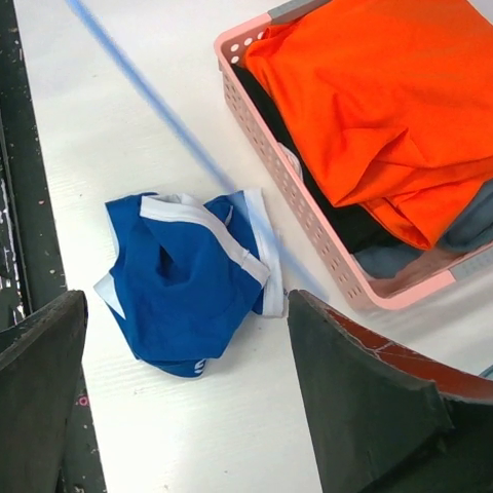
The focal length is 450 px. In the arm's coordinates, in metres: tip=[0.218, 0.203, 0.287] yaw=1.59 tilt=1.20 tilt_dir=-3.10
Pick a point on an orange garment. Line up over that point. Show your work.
Orange garment: at (421, 108)
Going straight down, the gripper lands at: (205, 354)
Error right in the picture: about 0.181 m
Error up in the picture: about 0.189 m
Picture right, in the arm's axes = (cos(yaw), sin(yaw)) = (cos(1.59), sin(1.59)) = (-0.019, 1.000)
Picture up, in the arm's axes = (-sin(yaw), cos(yaw)) = (-1.000, -0.019)
Move = error right * picture right + error up * picture up = 0.181 * (-0.019, 1.000) + 0.189 * (-1.000, -0.019) = (-0.192, 0.177) m
Goal = tip + move = (0.218, 0.203) + (-0.192, 0.177) = (0.026, 0.380) m
Distance to move = sqrt((-0.192)^2 + 0.177^2) = 0.261 m
Lined up to begin with (within 0.02 m)? 0.261 >= 0.02, so no
